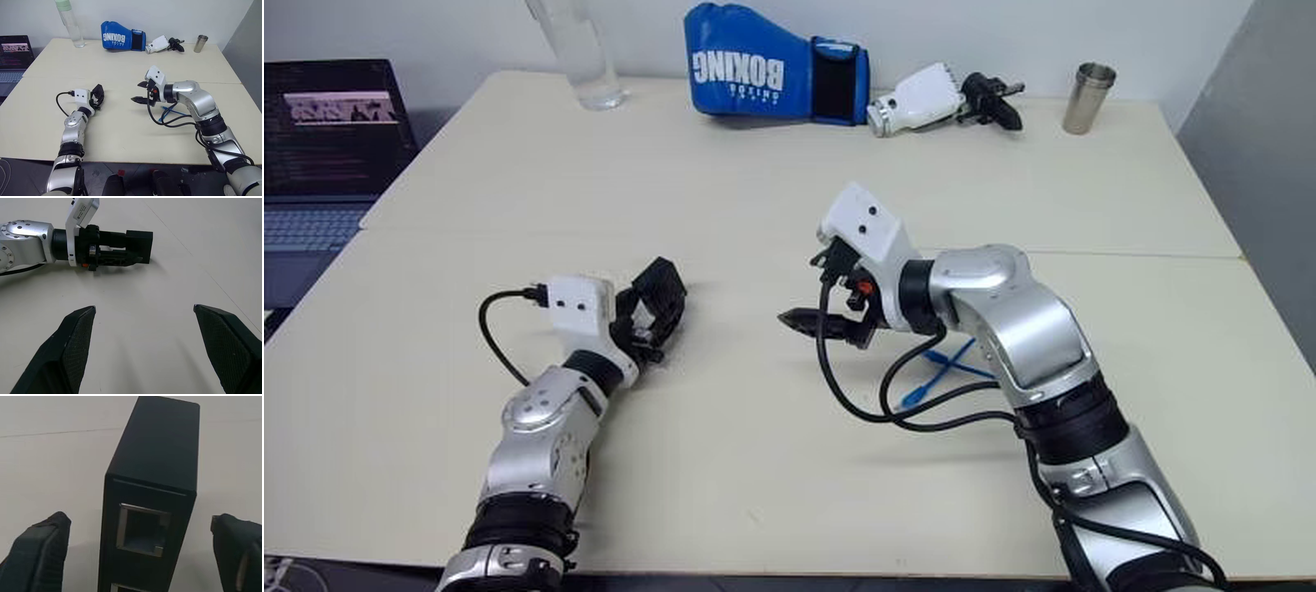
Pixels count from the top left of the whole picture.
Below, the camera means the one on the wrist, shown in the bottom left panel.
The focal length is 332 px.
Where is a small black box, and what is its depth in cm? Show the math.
Pixel: (150, 463)
Opposite edges: (102, 503), (188, 522)
Size in pixels = sqrt((188 - 102)**2 + (522 - 503)**2) = 88 px
Physical size ~ 2.1 cm
Distance from the camera = focal length * physical size / size in pixels = 332 * 2.1 / 88 = 7.9 cm
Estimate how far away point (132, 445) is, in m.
0.094
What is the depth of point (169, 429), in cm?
10.6
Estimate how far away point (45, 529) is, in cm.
8.9
